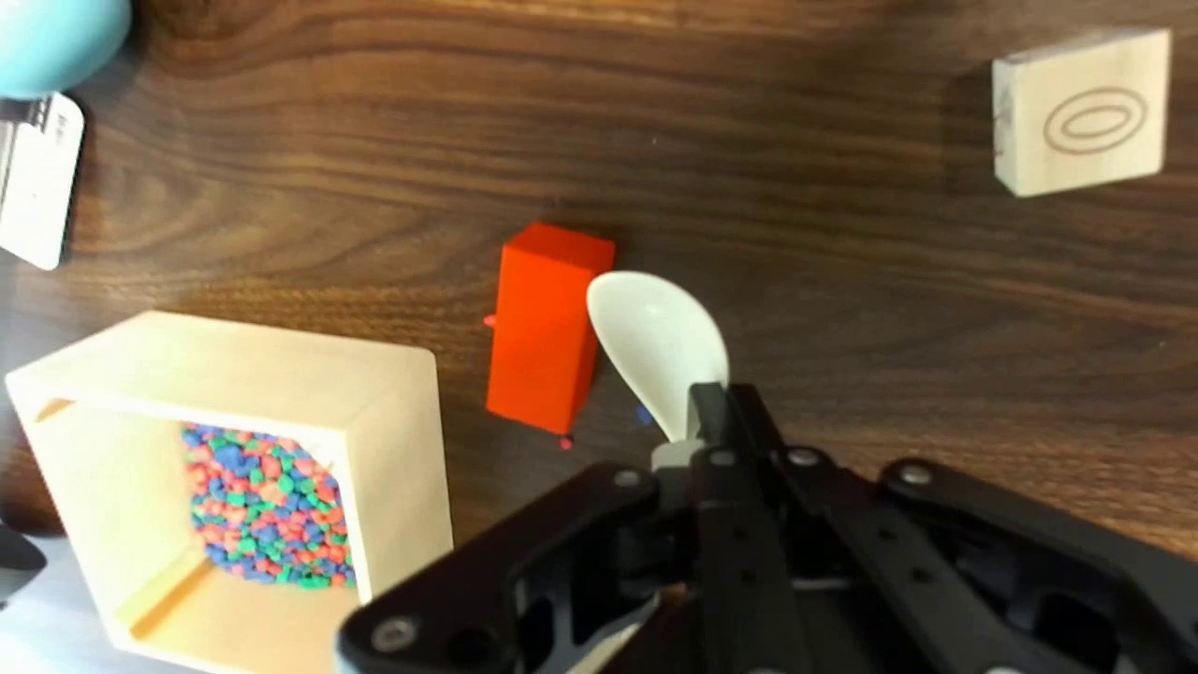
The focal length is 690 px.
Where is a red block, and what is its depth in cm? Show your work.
Location: (537, 337)
Endpoints: (521, 422), (566, 229)
Apparent size = sqrt((566 - 521)^2 + (422 - 229)^2) = 198 px
Physical size: about 6.4 cm
Depth = focal length * physical size / apparent size = 690 * 6.4 / 198 = 22.3 cm
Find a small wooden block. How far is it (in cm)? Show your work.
Location: (1089, 116)
Endpoints: (1071, 40), (1098, 185)
Apparent size = sqrt((1098 - 1071)^2 + (185 - 40)^2) = 147 px
Physical size: about 3.4 cm
Depth = focal length * physical size / apparent size = 690 * 3.4 / 147 = 16.0 cm
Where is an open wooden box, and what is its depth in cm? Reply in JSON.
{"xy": [401, 459], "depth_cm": 24.5}
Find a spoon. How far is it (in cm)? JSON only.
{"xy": [660, 337], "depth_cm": 18.0}
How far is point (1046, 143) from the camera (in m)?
0.16
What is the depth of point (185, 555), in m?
0.32
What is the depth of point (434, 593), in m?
0.09
